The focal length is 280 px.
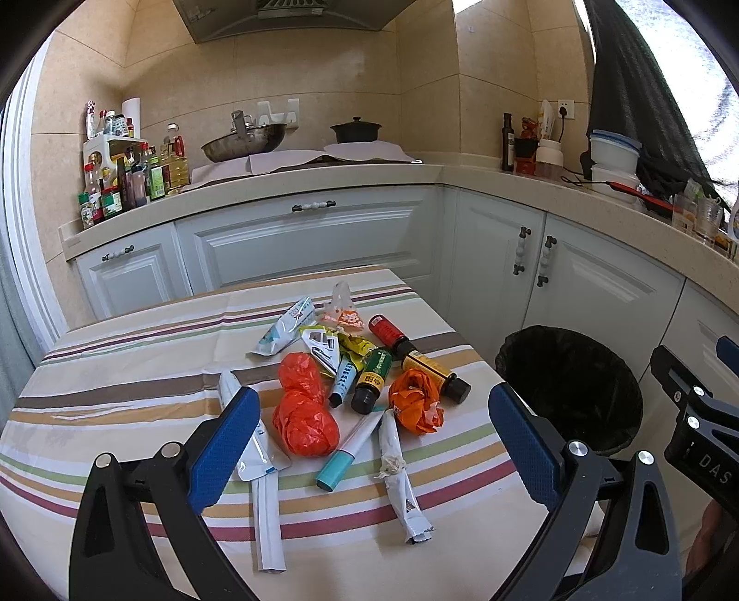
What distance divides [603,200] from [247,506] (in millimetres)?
620

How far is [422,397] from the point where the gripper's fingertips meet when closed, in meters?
0.099

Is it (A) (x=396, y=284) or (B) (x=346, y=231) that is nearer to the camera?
(A) (x=396, y=284)

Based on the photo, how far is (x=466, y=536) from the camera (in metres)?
0.136

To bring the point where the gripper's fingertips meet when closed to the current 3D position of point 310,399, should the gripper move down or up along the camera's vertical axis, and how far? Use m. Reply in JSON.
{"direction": "down", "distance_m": 0.034}

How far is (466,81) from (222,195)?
0.883m

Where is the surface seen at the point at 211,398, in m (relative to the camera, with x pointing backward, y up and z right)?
(-0.246, -0.091, -0.166)

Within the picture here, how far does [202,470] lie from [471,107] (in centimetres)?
111.2

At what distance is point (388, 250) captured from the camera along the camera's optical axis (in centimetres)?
87.4

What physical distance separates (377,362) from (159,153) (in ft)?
4.014

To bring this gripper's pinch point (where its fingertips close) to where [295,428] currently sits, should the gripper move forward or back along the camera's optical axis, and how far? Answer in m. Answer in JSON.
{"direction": "forward", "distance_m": 0.052}

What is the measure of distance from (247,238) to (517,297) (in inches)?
28.56

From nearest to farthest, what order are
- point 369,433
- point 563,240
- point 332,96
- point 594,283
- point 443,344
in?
1. point 369,433
2. point 443,344
3. point 594,283
4. point 563,240
5. point 332,96

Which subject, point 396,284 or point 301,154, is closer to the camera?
point 396,284

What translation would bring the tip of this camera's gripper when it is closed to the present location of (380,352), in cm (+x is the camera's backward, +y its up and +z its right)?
(-14.6, -0.6, 0.7)

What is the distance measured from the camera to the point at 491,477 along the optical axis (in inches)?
6.83

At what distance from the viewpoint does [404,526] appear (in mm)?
138

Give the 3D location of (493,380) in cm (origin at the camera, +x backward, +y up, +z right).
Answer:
(-26.3, -7.1, 12.1)

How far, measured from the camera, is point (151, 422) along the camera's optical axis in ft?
0.675

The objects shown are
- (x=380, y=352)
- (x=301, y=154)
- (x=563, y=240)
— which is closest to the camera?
(x=380, y=352)

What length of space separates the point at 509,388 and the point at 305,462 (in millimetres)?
168

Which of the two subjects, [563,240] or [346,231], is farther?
[346,231]

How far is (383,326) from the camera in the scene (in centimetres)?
31.8

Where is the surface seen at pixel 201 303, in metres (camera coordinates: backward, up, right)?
(-0.423, 0.011, -0.296)

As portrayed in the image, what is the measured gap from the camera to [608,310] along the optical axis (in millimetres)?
407

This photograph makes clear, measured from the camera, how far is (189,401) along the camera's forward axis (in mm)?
239

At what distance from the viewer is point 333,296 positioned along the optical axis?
365 millimetres
